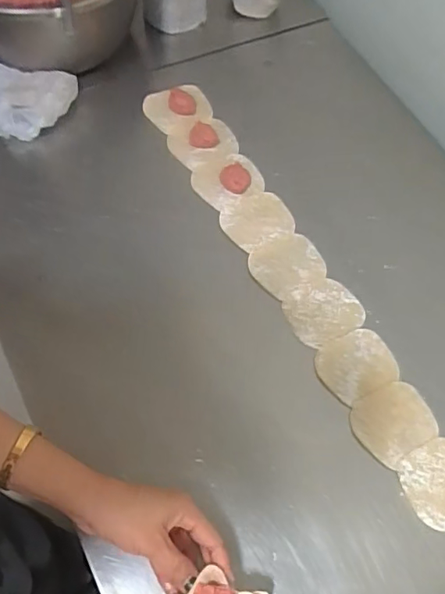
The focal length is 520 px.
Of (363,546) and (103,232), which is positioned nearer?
(363,546)

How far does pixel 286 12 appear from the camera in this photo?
80.1cm

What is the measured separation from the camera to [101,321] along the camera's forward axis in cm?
57.2

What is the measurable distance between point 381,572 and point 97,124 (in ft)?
2.066

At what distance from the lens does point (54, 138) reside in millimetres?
674

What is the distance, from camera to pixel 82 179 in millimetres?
649

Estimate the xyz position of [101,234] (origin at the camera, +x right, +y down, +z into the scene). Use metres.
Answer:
(-0.140, -0.071, 0.611)

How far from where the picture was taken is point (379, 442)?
506 millimetres

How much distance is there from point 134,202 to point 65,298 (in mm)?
141

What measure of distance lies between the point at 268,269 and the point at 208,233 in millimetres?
86

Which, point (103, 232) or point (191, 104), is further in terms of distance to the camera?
point (191, 104)

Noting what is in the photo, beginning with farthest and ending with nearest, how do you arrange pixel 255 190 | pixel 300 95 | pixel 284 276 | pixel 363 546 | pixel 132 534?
pixel 300 95 → pixel 255 190 → pixel 284 276 → pixel 363 546 → pixel 132 534

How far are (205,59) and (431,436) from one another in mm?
582

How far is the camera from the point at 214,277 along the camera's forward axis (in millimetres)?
597

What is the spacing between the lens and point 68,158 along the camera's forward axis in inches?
26.34

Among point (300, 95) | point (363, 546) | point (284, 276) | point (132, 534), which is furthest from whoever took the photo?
point (300, 95)

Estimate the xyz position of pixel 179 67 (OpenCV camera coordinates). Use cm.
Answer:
(-6.0, -32.0, 75.4)

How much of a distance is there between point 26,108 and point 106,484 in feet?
1.587

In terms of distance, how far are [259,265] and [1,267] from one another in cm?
28.6

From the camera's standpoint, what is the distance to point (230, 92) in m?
0.781

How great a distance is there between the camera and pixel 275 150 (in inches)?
31.91

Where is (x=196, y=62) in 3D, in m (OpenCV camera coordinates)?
(-0.036, -0.326, 0.751)

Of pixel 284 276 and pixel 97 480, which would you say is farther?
pixel 284 276
